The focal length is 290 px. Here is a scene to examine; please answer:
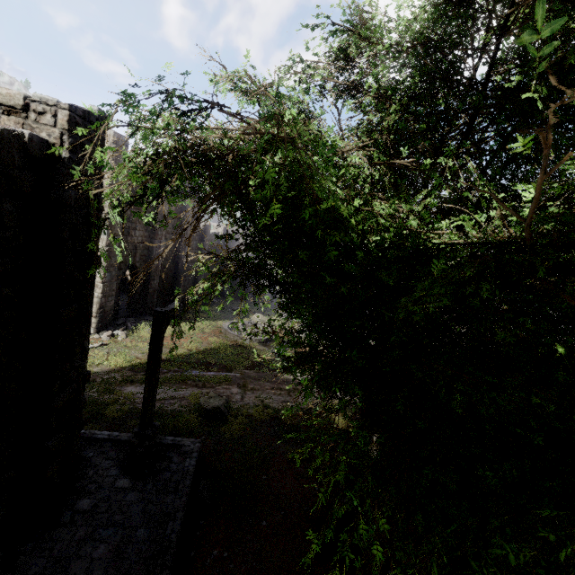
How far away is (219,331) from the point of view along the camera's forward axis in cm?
2259

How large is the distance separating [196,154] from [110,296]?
1983 cm

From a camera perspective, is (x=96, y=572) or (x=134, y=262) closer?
(x=96, y=572)

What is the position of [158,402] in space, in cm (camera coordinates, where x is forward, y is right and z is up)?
(1261, -565, -502)

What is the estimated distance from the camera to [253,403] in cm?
1370

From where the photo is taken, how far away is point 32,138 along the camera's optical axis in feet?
15.8

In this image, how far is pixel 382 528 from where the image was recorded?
2168 mm

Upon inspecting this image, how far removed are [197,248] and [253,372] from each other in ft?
60.9

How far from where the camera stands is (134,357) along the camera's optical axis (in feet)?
53.1

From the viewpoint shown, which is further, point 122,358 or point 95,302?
point 95,302

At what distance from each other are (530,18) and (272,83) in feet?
13.3

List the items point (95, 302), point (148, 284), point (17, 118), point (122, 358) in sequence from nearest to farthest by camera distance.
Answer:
1. point (17, 118)
2. point (122, 358)
3. point (95, 302)
4. point (148, 284)

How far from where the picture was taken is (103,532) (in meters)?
6.63

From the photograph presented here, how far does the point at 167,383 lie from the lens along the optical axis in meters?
14.2

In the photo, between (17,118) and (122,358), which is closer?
(17,118)

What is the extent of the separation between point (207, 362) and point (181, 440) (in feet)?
24.9

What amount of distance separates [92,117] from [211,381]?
40.4 feet

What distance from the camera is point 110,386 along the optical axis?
1318 centimetres

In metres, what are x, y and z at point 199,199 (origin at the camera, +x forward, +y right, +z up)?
(2.78, -0.85, 0.86)

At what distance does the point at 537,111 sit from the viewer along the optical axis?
141 inches

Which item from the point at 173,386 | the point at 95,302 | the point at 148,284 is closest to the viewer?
the point at 173,386

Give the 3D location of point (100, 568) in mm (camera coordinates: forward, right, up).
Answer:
(5973, -3892, -5833)

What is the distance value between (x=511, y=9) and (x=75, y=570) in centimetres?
1123
